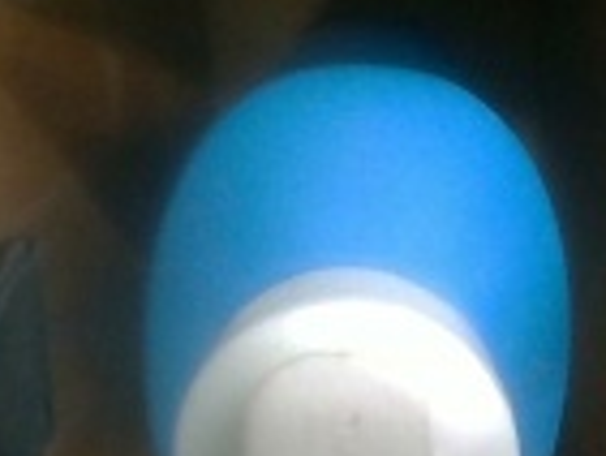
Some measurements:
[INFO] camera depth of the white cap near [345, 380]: 3 in
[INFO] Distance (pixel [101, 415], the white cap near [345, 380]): 3 in
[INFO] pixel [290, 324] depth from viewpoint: 3 in
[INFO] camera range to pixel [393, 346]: 3 in
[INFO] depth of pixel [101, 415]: 6 in
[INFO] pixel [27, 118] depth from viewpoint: 5 in
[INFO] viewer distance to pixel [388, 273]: 4 in
